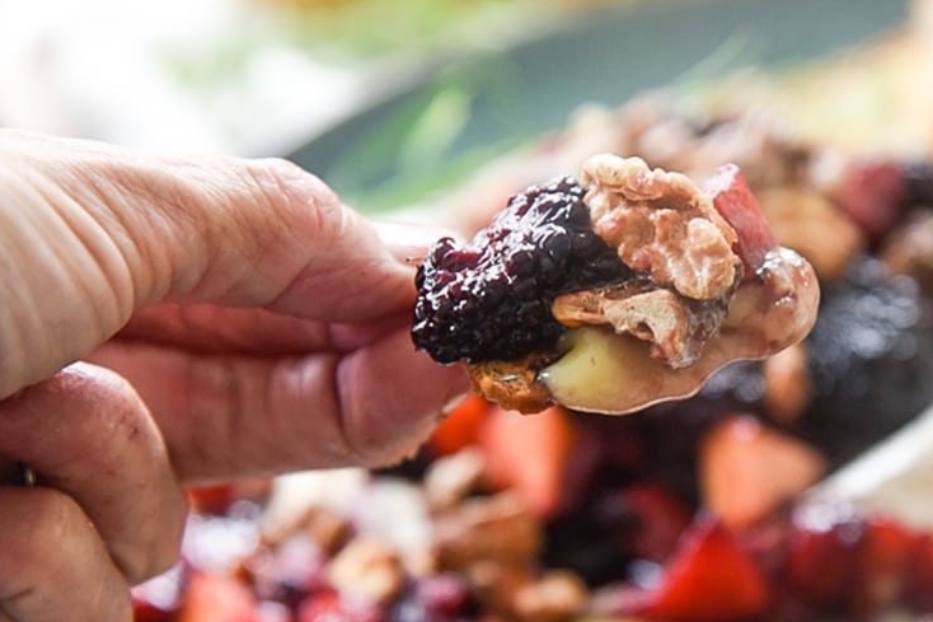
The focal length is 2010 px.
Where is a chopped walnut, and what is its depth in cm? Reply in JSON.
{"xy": [646, 318], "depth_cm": 21.2}
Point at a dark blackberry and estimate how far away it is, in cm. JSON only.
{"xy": [511, 279], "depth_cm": 21.4}
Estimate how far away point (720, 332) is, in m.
0.22
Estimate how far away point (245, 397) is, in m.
0.26
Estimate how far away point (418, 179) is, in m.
0.45
